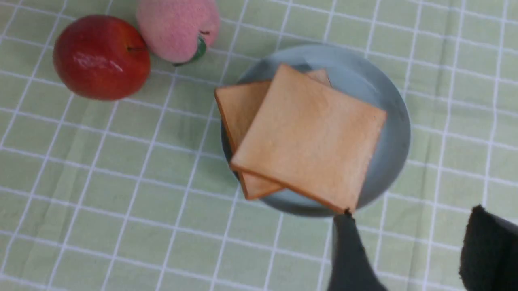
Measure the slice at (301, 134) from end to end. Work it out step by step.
Physical span ≈ 11.2 cm
Endpoints: (255, 115), (369, 162)
Span in the image = √((369 − 255)² + (162 − 115)²) = 123 px
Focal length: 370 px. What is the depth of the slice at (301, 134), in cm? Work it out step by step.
Depth = focal length × physical span / span in the image = 370 × 11.2 / 123 = 33.7 cm
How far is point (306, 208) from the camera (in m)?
0.355
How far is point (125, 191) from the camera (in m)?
0.364
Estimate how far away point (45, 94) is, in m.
0.388
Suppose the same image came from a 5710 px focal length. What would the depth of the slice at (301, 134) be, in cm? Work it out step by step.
Depth = focal length × physical span / span in the image = 5710 × 11.2 / 123 = 519.9 cm
